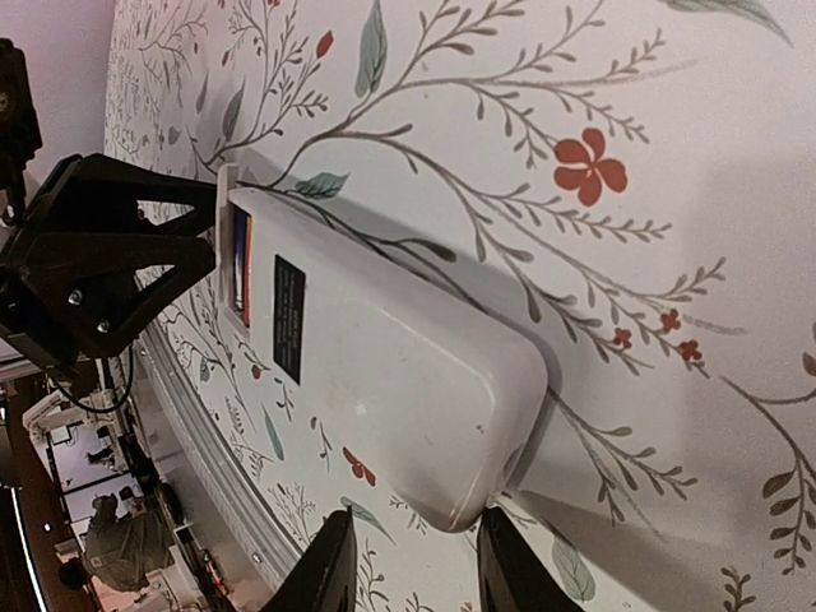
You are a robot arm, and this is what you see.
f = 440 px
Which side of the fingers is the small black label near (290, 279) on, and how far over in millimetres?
34 mm left

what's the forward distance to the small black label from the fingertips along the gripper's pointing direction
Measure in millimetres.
47 mm

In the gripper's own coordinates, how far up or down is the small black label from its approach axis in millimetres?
44 mm up

